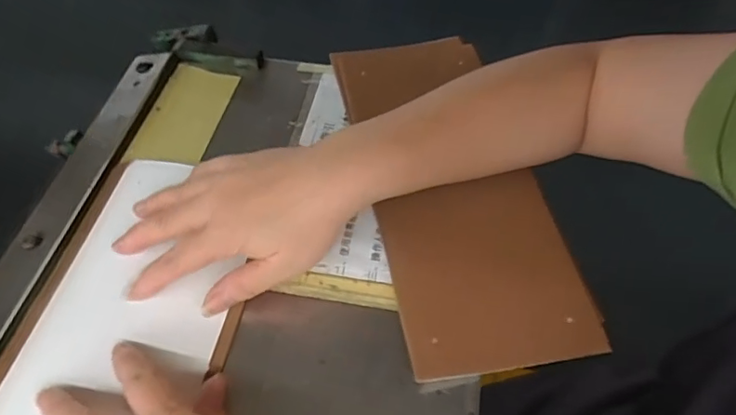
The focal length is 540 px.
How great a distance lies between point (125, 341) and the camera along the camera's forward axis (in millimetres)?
329

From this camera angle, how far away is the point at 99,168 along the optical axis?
400mm

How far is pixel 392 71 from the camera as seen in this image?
0.467 m

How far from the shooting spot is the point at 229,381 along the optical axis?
0.314m

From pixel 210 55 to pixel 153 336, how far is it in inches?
10.24

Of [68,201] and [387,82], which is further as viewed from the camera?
[387,82]

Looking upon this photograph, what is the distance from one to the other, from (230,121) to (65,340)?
198mm

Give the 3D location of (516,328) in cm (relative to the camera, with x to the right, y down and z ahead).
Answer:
(9.1, 7.5, 33.3)

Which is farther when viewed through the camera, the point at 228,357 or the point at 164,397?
the point at 228,357

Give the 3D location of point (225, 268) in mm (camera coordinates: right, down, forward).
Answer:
(-92, 39, 347)

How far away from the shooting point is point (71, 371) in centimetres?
32.0

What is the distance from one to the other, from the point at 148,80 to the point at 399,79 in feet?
0.703

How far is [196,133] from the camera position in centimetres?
42.5

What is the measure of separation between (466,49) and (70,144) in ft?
1.126

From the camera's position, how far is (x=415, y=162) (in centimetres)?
32.9

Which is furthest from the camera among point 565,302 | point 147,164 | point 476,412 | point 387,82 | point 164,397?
point 387,82

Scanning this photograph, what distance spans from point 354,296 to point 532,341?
11.4cm

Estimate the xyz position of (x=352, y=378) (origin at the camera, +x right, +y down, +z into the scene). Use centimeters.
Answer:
(-0.9, 10.1, 32.0)

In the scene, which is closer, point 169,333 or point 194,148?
point 169,333

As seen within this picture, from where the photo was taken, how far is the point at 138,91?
0.454 meters

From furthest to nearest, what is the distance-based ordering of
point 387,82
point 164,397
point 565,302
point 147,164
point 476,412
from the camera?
point 387,82 > point 147,164 > point 565,302 > point 476,412 > point 164,397

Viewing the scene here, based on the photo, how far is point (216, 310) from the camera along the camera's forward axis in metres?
0.335

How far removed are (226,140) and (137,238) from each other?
0.110 metres
